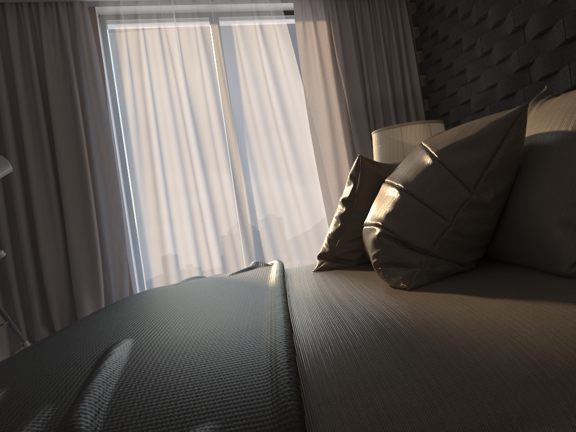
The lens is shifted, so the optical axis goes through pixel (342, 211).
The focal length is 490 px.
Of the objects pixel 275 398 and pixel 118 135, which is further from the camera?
pixel 118 135

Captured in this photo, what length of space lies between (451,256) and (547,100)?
0.51 m

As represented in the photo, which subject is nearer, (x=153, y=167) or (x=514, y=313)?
(x=514, y=313)

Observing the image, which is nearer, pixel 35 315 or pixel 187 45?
pixel 35 315

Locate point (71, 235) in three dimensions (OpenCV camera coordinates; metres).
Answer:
(-1.80, 0.17, 3.29)

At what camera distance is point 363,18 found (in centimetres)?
409

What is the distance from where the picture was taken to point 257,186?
12.6 ft

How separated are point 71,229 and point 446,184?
2933mm

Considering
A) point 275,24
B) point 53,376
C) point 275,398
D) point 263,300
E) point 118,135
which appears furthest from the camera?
point 275,24

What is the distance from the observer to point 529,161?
1.20 meters

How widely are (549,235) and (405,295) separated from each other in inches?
13.2

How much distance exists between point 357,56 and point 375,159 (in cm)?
155

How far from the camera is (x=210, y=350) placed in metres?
0.82

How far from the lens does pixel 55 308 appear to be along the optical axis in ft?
10.6

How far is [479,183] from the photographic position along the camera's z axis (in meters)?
1.20

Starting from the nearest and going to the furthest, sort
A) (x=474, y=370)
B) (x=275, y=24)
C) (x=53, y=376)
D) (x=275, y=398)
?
(x=275, y=398), (x=474, y=370), (x=53, y=376), (x=275, y=24)

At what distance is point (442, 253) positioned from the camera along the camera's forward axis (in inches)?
48.5

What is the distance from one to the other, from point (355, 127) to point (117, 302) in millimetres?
2690

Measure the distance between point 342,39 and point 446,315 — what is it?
11.6 ft

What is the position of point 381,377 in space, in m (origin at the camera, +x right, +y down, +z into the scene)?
(0.05, 0.24, 0.70)

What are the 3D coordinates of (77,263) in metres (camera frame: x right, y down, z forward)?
(-1.76, 0.35, 3.28)

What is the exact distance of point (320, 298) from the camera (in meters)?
1.21

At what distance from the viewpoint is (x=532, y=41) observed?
7.82 feet
